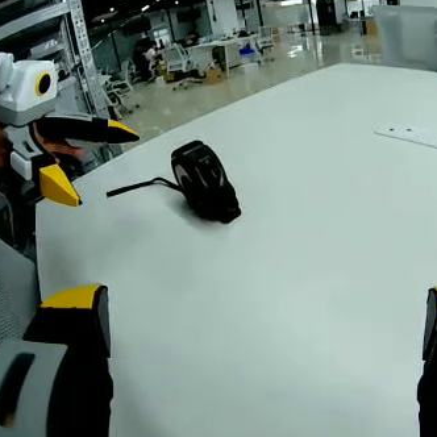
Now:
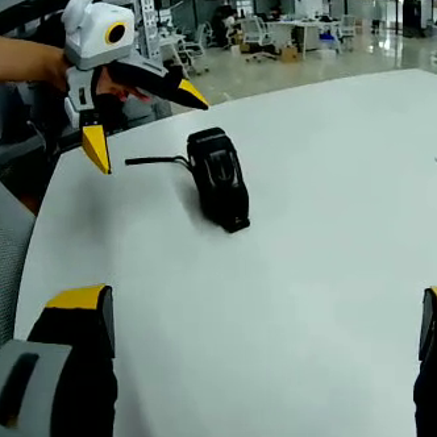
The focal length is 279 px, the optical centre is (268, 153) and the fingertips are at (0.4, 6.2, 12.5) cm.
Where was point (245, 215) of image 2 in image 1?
[236, 205]
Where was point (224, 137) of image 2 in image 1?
[204, 146]
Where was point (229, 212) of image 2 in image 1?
[222, 207]
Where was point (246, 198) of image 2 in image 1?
[233, 192]
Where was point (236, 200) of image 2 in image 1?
[225, 196]
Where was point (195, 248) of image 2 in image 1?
[195, 249]
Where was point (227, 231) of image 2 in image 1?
[223, 223]
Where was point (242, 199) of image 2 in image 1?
[230, 194]
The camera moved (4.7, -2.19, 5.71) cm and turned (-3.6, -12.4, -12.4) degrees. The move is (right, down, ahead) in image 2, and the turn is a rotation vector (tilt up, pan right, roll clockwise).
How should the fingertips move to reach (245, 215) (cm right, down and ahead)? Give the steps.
Match in image 1: (236, 205)
Lens distortion: small
Without the rotation = (236, 205) rotated by (3.6, 12.4, 12.4) degrees = (288, 185)
Disparity in x = 288 - 245 = 43 px
Pixels from centre = 288 - 268 = 20 px
Depth = (focal length * move right - pixels from centre * move ahead) / disparity = (279 * 4.7 - 20 * 5.71) / 43 = (1311.3 - 114.2) / 43 = 1197.1 / 43 = 27.8 cm
Right of the camera = (x - centre x) * depth / focal length = (245 - 268) * 27.8 / 279 = -2.3 cm
Down from the camera = (y - centre y) * depth / focal length = (215 - 153) * 27.8 / 279 = 6.2 cm
Offset = (right, down, depth) - fingertips = (-2.3, 6.2, 27.8) - (0.4, 6.2, 12.5) = (-2.7, 0.0, 15.3) cm
Would the fingertips close on that exact spot? no
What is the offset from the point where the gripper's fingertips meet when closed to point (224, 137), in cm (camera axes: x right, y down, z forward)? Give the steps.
Match in image 1: (204, 146)
Lens distortion: small
Without the rotation = (204, 146) rotated by (3.6, 12.4, 12.4) degrees = (270, 122)
Disparity in x = 270 - 224 = 46 px
Pixels from centre = 270 - 268 = 2 px
Depth = (focal length * move right - pixels from centre * move ahead) / disparity = (279 * 4.7 - 2 * 5.71) / 46 = (1311.3 - 11.42) / 46 = 1299.88 / 46 = 28.3 cm
Right of the camera = (x - centre x) * depth / focal length = (224 - 268) * 28.3 / 279 = -4.5 cm
Down from the camera = (y - centre y) * depth / focal length = (137 - 153) * 28.3 / 279 = -1.6 cm
Offset = (right, down, depth) - fingertips = (-4.5, -1.6, 28.3) - (0.4, 6.2, 12.5) = (-4.9, -7.8, 15.8) cm
Would the fingertips close on that exact spot? no
